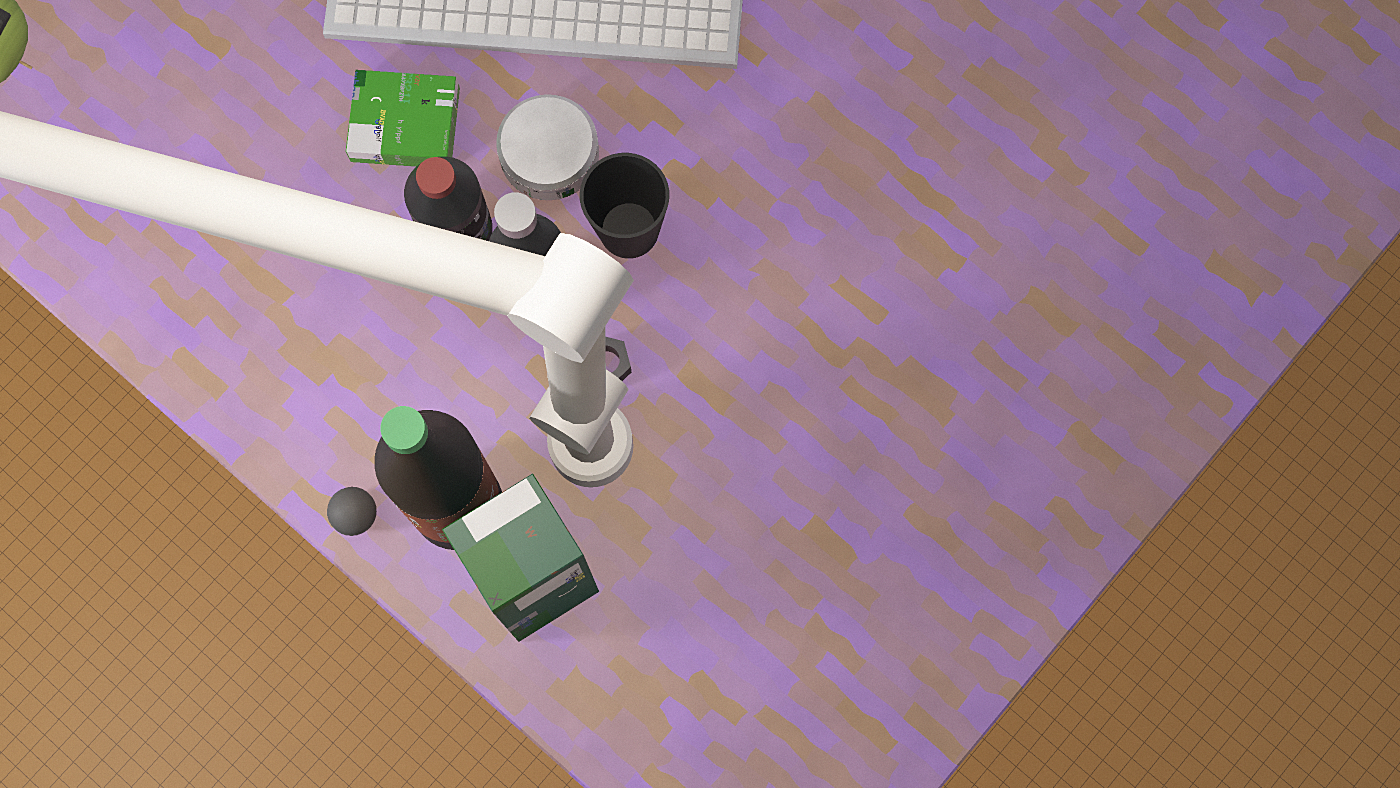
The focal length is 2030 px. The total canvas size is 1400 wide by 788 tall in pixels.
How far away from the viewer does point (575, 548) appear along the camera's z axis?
1.458 m

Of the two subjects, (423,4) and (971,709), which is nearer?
(971,709)

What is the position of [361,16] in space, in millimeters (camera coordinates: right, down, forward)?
(-291, -325, 1751)

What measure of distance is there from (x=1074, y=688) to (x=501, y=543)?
1.017 meters

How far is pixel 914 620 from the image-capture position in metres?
1.647

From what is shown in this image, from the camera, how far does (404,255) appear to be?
47.28 inches

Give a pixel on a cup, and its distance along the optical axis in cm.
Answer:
(625, 203), 172.4 cm

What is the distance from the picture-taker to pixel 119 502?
2333 mm

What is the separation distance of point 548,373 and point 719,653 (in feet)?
1.201

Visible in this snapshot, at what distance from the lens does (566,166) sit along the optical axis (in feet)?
5.576

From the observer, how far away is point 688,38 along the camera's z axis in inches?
68.66

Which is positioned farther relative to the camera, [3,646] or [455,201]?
[3,646]

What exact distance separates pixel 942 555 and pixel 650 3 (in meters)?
0.534

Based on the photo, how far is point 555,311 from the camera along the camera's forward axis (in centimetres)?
117.5

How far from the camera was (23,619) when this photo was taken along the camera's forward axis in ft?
7.556

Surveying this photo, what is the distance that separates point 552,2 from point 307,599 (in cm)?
85.6

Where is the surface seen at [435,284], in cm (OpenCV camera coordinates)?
(-15.6, -6.5, 120.2)
